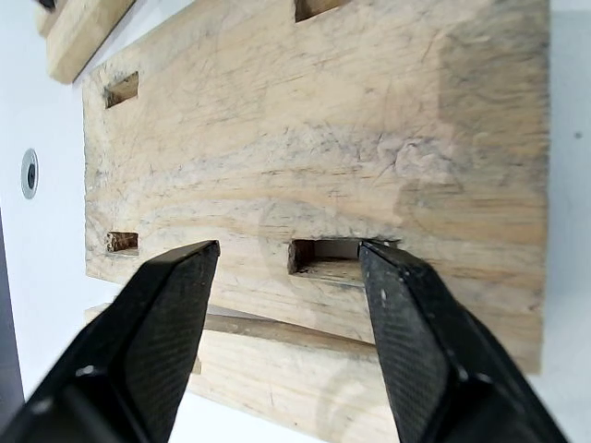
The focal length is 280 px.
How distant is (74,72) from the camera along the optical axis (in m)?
0.23

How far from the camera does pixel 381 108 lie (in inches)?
3.62

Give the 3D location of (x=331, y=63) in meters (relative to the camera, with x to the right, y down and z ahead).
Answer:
(0.013, -0.061, 0.099)

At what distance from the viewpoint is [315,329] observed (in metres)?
0.10

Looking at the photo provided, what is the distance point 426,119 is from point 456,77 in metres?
0.01

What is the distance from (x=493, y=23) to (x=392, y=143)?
0.04 m

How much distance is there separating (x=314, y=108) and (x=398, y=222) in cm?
5.2

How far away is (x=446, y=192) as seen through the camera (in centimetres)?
8.2

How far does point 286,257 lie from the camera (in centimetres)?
11.0

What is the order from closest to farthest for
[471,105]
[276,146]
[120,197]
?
[471,105] < [276,146] < [120,197]

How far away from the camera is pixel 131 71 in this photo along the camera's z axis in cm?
16.6

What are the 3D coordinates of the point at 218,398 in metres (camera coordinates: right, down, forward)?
(-0.036, 0.076, 0.132)

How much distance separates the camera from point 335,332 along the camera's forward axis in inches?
3.96

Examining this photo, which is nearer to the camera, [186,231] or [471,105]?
[471,105]

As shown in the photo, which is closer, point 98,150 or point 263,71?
point 263,71

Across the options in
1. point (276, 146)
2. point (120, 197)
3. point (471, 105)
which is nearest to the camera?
point (471, 105)

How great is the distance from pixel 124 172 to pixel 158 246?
5.2 cm

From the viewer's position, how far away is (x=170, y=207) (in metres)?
0.14

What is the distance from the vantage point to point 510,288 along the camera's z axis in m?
0.08

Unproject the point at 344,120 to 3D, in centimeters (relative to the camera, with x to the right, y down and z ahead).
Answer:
(1.7, -4.0, 9.7)

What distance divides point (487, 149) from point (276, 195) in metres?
0.07

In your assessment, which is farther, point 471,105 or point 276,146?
point 276,146
